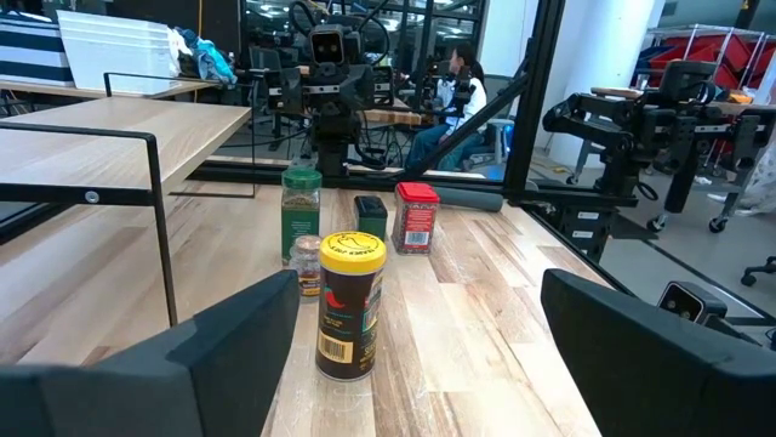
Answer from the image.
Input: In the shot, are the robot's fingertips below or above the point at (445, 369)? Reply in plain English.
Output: The robot's fingertips appear above the point at (445, 369) in the shot.
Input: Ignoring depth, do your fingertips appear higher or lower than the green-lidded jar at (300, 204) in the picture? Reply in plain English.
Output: The fingertips are lower in the picture.
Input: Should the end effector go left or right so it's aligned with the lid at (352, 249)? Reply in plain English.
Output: To grasp the lid at (352, 249), the jaws have to slide left.
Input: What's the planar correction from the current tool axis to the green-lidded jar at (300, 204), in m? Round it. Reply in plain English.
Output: To center the green-lidded jar at (300, 204) on the tool axis, the gripper moves 0.11 m to the left and 0.08 m down.
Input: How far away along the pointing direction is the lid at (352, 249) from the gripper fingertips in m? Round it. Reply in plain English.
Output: The lid at (352, 249) lies ahead of the gripper tips, along the gripper axis, by 0.16 m.
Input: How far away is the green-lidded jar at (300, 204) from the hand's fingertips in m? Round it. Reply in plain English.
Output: Distance from the fingertips to the green-lidded jar at (300, 204): 0.35 m.
